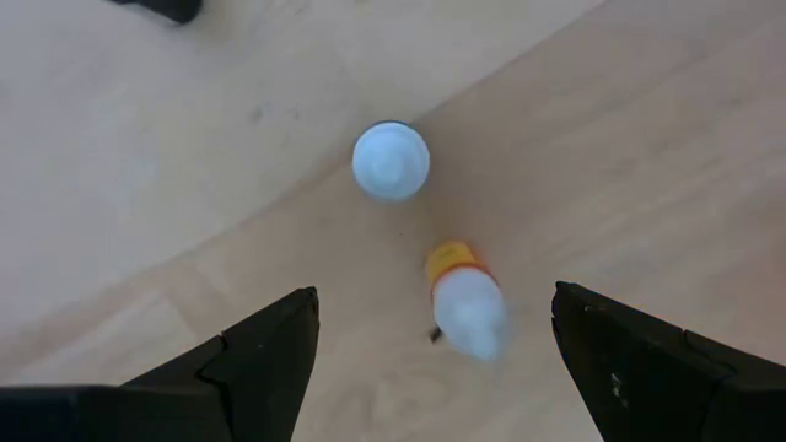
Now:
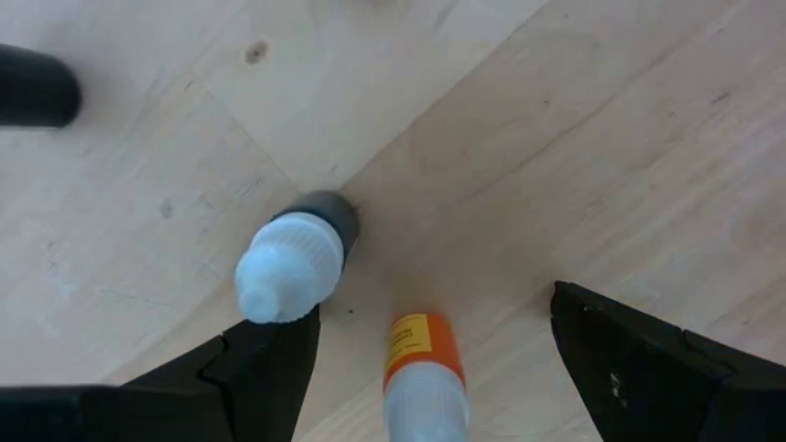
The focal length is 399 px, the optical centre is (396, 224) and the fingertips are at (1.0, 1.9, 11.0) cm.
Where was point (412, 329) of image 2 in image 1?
[454, 250]
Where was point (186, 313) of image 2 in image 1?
[258, 208]
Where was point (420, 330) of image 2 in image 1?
[462, 251]
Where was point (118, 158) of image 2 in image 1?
[222, 64]
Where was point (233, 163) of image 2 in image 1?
[324, 87]
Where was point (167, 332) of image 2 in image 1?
[235, 223]
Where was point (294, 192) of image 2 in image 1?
[371, 118]
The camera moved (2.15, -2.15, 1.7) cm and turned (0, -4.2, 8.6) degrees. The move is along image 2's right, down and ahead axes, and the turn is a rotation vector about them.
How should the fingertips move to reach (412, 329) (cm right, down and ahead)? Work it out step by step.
In image 1: (454, 250)
Lens distortion: small
Corrected for the turn = (454, 250) rotated by (0, 4.2, -8.6) degrees = (487, 239)
Disparity in y = 239 - 329 = -90 px
Pixels from centre = 239 - 224 = 15 px
Depth = (focal length * move down - pixels from centre * move ahead) / disparity = (399 * (-2.15) - 15 * 1.7) / (-90) = (-857.85 - 25.5) / (-90) = -883.35 / (-90) = 9.8 cm
Right of the camera = (x - centre x) * depth / focal length = (412 - 396) * 9.8 / 399 = 0.4 cm
Down from the camera = (y - centre y) * depth / focal length = (329 - 224) * 9.8 / 399 = 2.6 cm
Offset = (right, down, depth) - fingertips = (0.4, 2.6, 9.8) - (1.0, 1.9, 11.0) = (-0.6, 0.7, -1.2) cm
Between the fingers? yes
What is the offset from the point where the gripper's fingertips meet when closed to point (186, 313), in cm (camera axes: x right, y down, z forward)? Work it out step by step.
In image 1: (258, 208)
Lens distortion: small
Corrected for the turn = (258, 208) rotated by (0, 4.2, -8.6) degrees = (289, 227)
Disparity in x = 289 - 186 = 103 px
Pixels from centre = 289 - 396 = -107 px
Depth = (focal length * move right - pixels from centre * move ahead) / disparity = (399 * 2.15 - (-107) * 1.7) / 103 = (857.85 - (-181.9)) / 103 = 1039.75 / 103 = 10.1 cm
Right of the camera = (x - centre x) * depth / focal length = (186 - 396) * 10.1 / 399 = -5.3 cm
Down from the camera = (y - centre y) * depth / focal length = (313 - 224) * 10.1 / 399 = 2.3 cm
Offset = (right, down, depth) - fingertips = (-5.3, 2.3, 10.1) - (1.0, 1.9, 11.0) = (-6.3, 0.4, -0.9) cm
Between the fingers? no
